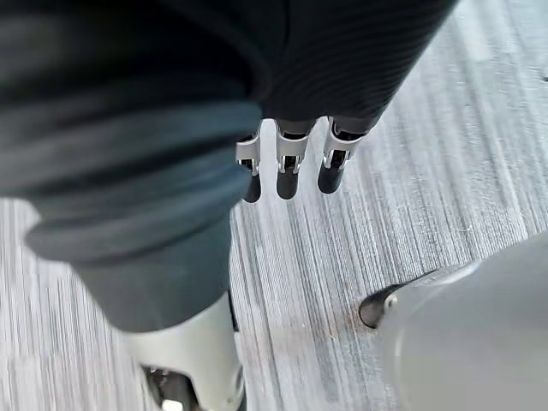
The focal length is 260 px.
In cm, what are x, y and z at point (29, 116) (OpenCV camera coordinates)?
(-3.6, -1.5, 3.8)

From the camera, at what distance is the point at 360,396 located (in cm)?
53.0

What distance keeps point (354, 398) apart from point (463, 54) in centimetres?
73.3

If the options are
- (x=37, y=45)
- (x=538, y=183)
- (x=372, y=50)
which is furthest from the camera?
(x=538, y=183)

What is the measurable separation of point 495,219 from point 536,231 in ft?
0.220

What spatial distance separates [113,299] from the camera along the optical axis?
0.057 m

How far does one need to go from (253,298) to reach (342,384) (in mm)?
262

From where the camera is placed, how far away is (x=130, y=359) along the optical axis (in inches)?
29.60

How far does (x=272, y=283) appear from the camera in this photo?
0.613 metres

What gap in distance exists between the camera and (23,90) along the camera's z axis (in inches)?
1.39

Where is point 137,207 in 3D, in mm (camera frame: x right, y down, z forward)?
(-26, -2, 50)

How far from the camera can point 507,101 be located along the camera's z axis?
0.479 metres

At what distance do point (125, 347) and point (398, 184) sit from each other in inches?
33.81

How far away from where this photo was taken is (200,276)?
63 millimetres

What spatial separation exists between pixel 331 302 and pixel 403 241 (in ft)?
0.647

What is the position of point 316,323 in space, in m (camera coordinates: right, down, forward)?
(0.107, 0.238, 0.572)

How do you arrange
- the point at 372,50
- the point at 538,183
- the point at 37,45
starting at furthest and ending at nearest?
the point at 538,183 → the point at 372,50 → the point at 37,45

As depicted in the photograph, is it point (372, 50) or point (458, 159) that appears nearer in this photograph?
point (372, 50)

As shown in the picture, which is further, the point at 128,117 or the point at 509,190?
the point at 509,190

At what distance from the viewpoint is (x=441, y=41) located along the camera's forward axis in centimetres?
52.0

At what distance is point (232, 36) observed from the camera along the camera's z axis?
0.127ft

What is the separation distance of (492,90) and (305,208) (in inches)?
16.75
